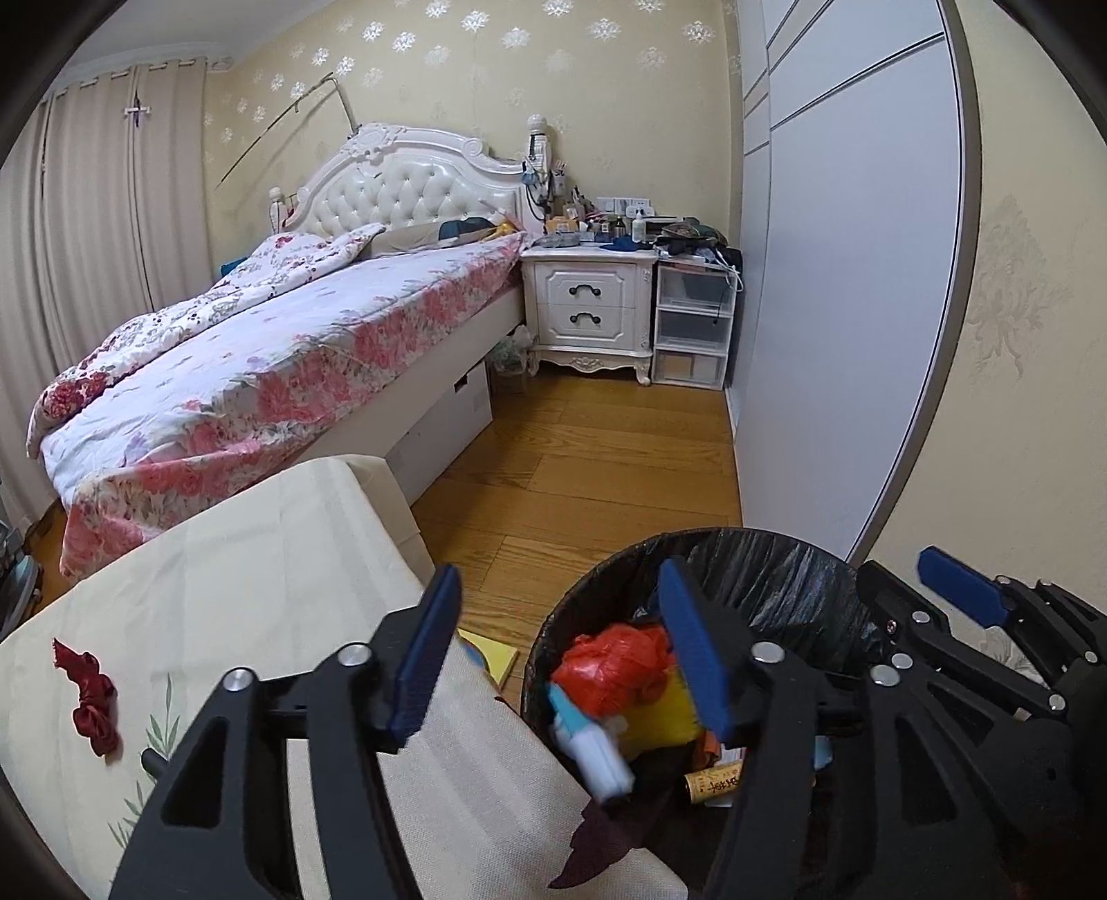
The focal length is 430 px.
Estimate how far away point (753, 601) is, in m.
0.288
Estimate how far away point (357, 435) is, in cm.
85.0
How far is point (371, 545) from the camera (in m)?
0.219
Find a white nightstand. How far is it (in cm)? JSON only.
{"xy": [589, 298], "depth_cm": 158.5}
